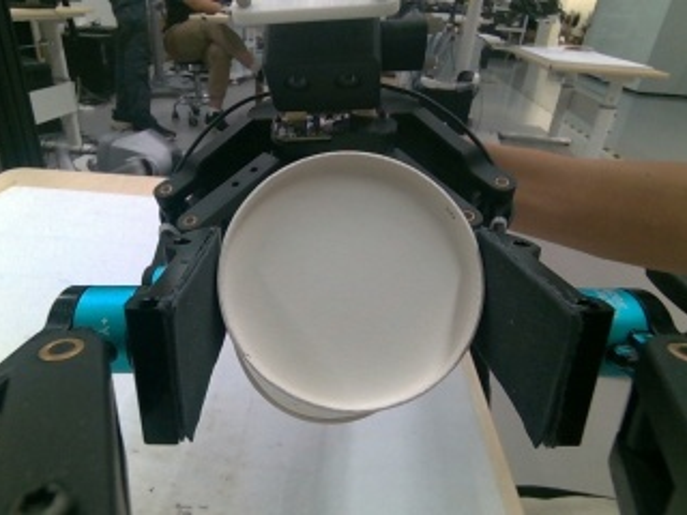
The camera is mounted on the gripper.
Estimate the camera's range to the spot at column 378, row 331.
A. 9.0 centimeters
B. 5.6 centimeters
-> A
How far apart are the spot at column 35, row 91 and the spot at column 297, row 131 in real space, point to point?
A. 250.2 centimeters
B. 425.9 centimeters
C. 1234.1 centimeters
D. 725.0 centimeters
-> A
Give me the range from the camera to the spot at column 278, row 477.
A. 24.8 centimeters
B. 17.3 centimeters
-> A
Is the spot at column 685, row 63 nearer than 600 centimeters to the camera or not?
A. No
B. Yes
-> B
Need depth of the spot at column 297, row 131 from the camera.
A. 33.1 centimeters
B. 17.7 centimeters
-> B
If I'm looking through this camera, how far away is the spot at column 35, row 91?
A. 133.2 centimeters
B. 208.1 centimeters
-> B
